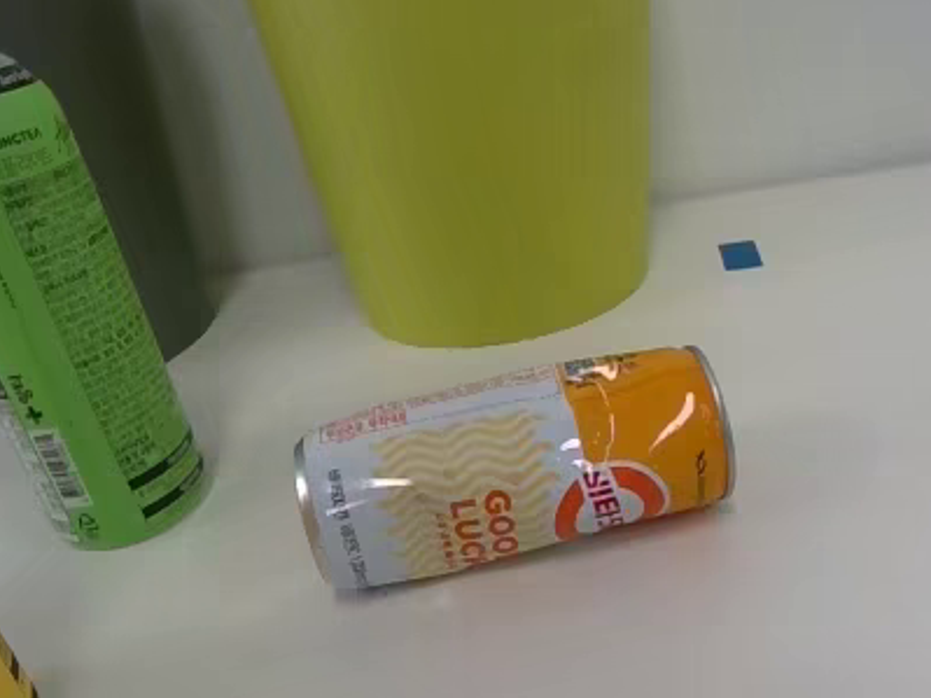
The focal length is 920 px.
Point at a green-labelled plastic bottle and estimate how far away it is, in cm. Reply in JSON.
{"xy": [50, 325], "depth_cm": 30.2}
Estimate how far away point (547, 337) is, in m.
0.438
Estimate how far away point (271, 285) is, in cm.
57.1
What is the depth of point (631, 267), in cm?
45.2
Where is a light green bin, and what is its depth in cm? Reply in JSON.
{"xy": [453, 12], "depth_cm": 35.1}
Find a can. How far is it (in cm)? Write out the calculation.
Pixel: (519, 465)
Opposite edges: (301, 519), (724, 413)
Size in pixels = √((724 − 301)² + (519 − 413)²) = 436 px
True size ≈ 13.1 cm
Distance from the camera = focal length × true size ÷ size in pixels = 920 × 13.1 ÷ 436 = 27.6 cm
